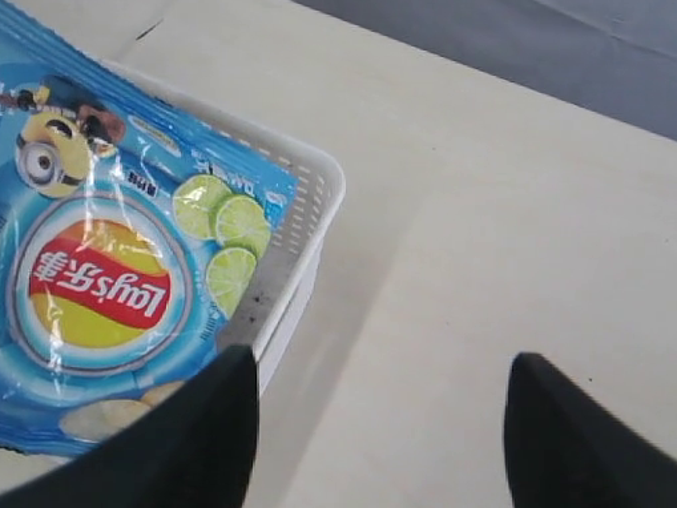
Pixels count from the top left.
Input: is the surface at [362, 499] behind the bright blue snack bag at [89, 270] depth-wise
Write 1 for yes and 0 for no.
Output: 1
